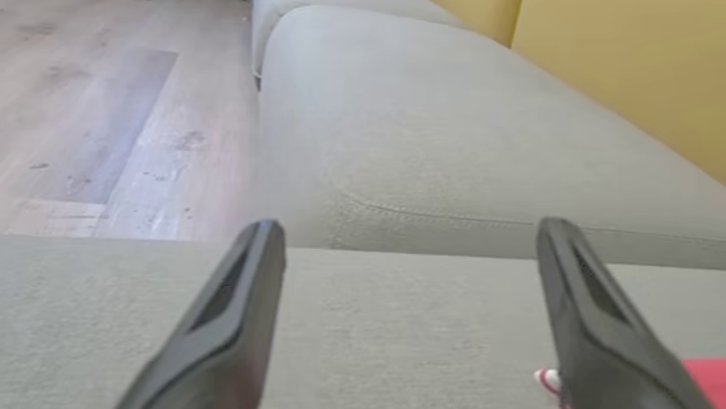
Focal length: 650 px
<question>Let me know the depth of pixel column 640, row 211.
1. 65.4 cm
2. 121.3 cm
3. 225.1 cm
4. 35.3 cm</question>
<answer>1.</answer>
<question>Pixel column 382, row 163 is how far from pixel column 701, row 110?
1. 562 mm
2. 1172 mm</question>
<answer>1.</answer>
